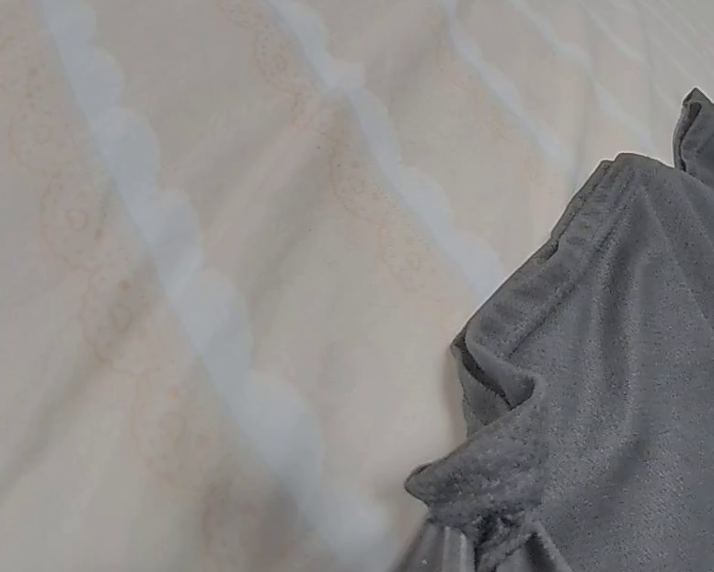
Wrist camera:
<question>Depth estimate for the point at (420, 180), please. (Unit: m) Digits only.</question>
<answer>0.151</answer>
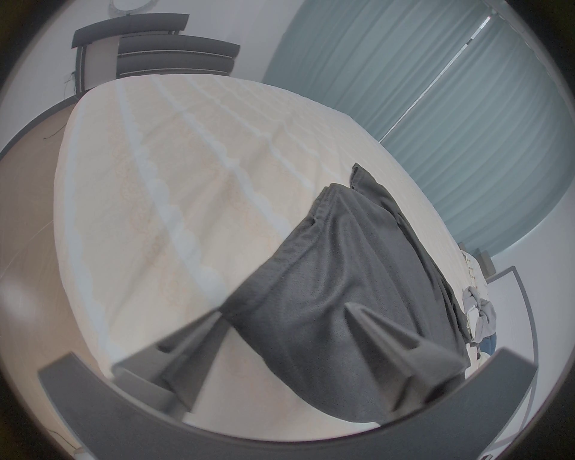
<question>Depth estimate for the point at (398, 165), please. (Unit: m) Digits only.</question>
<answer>0.802</answer>
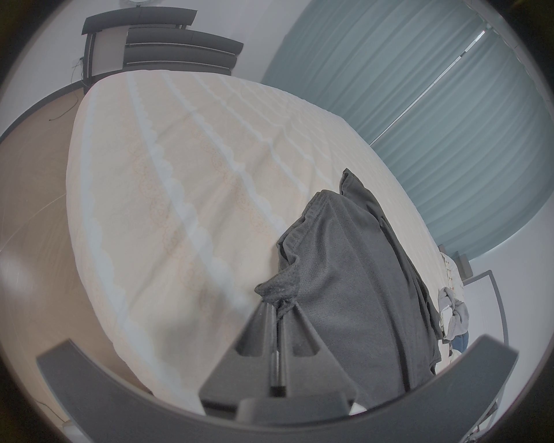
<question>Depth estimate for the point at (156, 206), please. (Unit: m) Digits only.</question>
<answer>0.102</answer>
